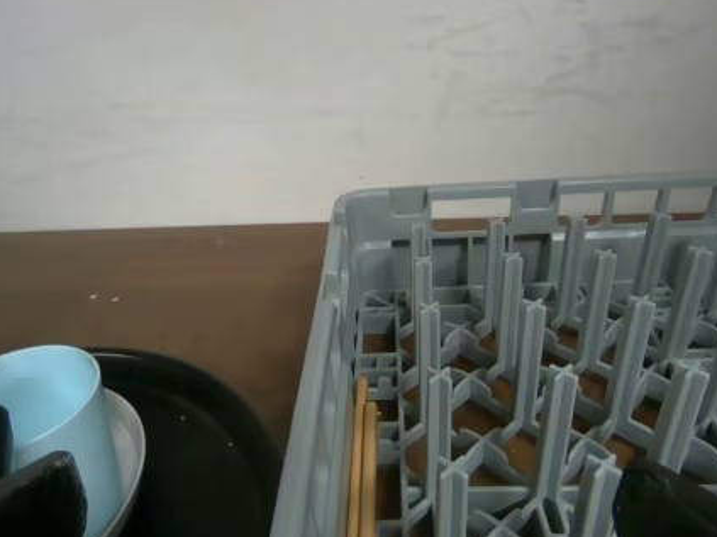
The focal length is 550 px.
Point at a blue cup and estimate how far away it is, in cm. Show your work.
Pixel: (43, 378)
Edge pixels: (21, 351), (108, 522)
Size in the image = sqrt((108 - 21)**2 + (522 - 351)**2) = 192 px
Real size ~ 9.8 cm
Depth = focal length * real size / size in the image = 550 * 9.8 / 192 = 28.1 cm
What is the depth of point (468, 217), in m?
0.61
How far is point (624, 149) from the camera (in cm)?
56.6
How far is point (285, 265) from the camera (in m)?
0.55
